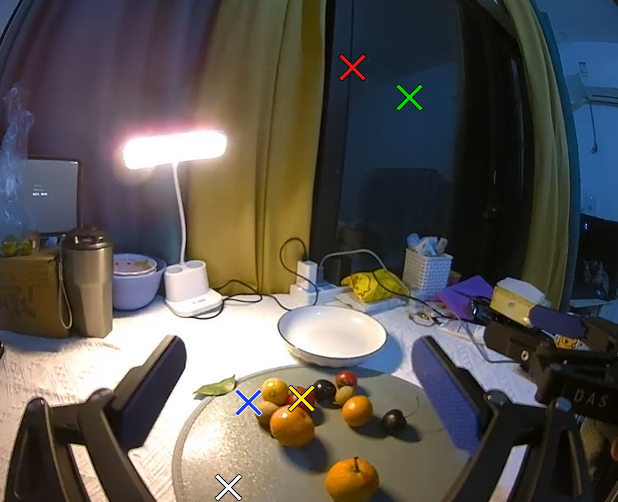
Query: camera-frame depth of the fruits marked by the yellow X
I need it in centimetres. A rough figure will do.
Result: 26 centimeters
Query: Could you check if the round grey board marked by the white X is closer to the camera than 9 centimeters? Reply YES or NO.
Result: NO
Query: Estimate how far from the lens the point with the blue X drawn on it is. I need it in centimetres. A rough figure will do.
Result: 27 centimeters
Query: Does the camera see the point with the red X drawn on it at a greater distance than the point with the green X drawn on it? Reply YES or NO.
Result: NO
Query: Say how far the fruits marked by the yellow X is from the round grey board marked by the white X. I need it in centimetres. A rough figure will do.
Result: 13 centimeters
